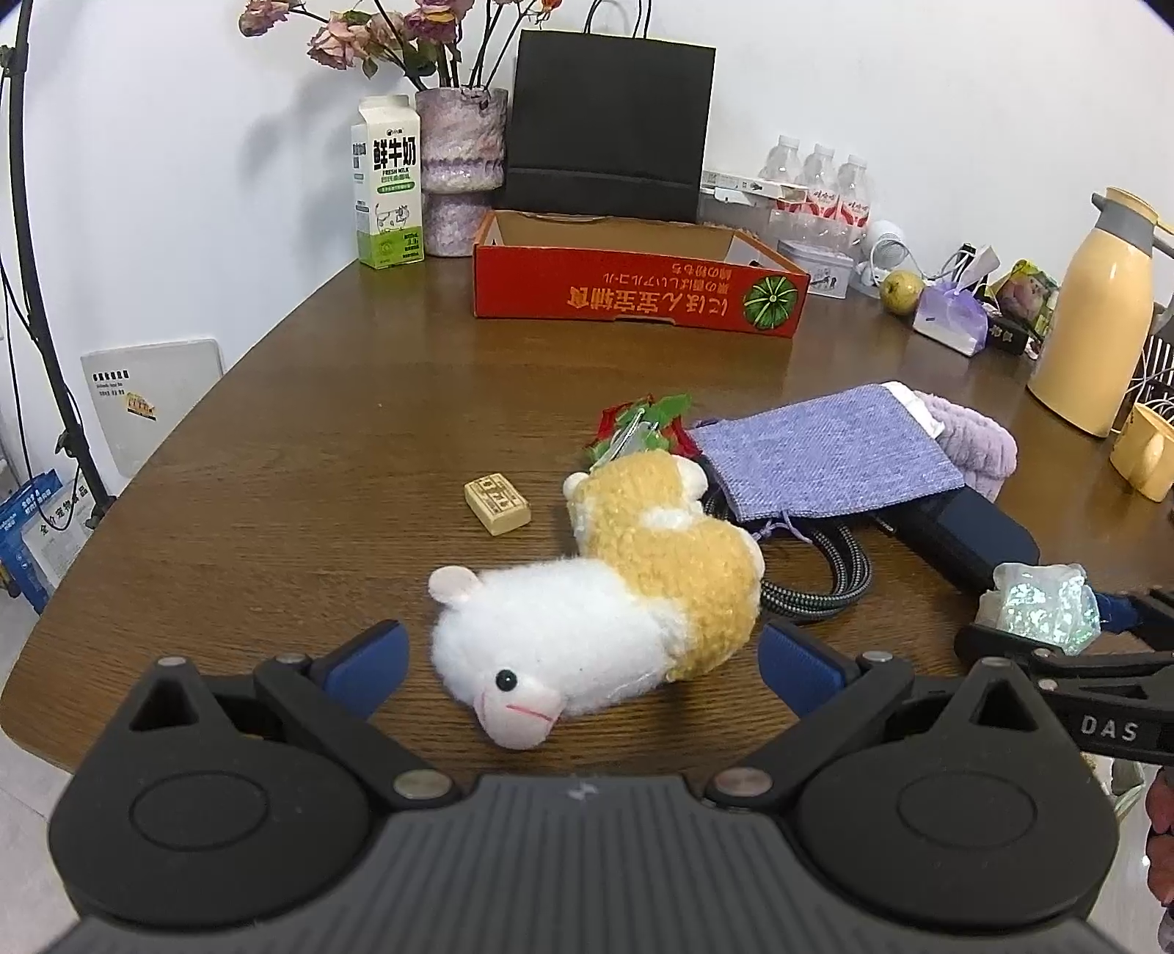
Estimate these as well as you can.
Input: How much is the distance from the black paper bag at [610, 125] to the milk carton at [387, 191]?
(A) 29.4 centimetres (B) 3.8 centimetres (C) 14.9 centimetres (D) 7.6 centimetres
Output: A
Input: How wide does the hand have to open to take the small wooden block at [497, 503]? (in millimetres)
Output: 23 millimetres
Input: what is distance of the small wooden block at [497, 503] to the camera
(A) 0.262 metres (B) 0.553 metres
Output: A
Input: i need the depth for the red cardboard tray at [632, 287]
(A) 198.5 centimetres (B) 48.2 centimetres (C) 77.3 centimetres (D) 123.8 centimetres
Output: B
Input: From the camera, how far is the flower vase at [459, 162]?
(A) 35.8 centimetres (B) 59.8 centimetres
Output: B
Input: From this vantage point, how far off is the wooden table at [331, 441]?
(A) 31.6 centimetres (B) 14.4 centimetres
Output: A
